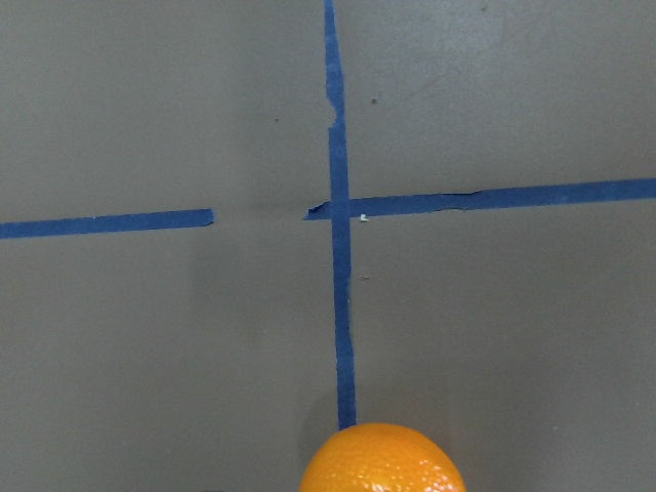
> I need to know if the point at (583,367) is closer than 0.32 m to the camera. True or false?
True.
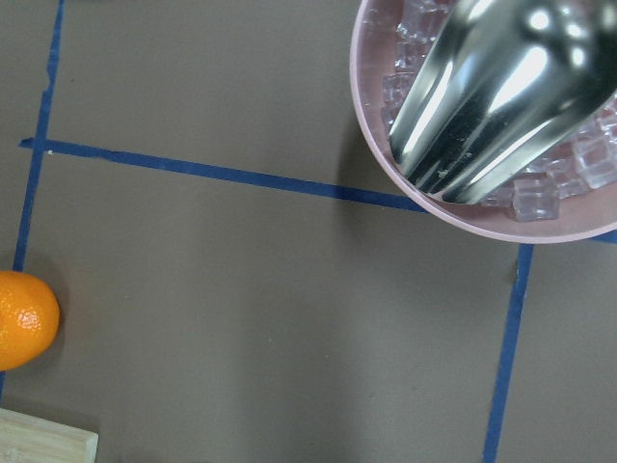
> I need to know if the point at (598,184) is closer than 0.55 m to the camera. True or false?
True.
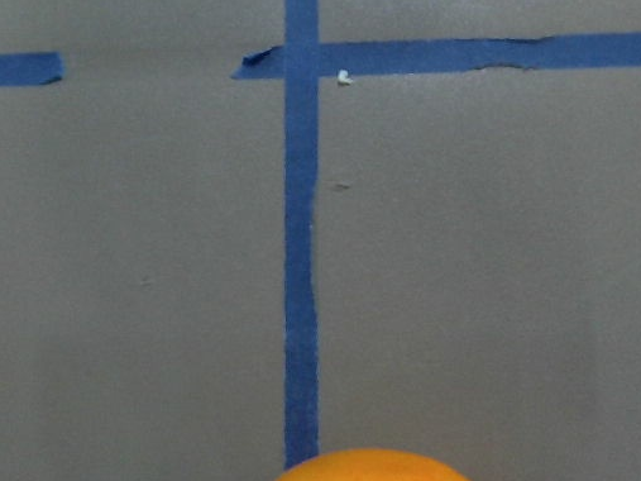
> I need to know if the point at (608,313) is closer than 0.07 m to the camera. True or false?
False.
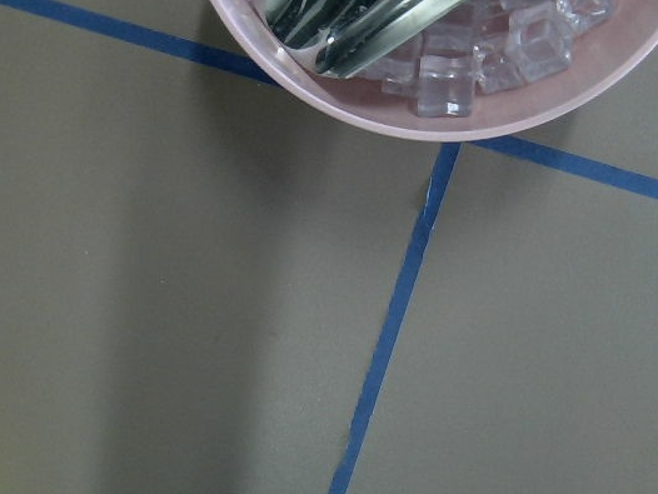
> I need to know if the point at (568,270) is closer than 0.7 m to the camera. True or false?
True.
